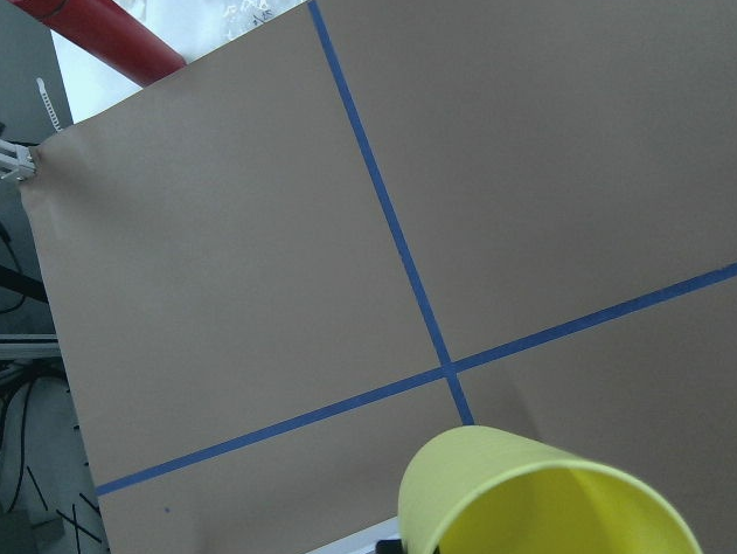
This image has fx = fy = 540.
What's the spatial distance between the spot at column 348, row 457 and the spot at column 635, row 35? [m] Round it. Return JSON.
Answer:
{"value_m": 0.45}
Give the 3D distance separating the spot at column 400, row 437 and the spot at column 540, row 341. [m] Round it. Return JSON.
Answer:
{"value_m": 0.15}
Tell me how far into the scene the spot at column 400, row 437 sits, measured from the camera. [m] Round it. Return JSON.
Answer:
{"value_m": 0.49}
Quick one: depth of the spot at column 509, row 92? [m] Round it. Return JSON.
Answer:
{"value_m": 0.49}
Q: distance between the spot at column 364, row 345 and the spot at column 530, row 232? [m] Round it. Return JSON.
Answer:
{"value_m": 0.18}
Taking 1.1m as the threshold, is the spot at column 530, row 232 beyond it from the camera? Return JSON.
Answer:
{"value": false}
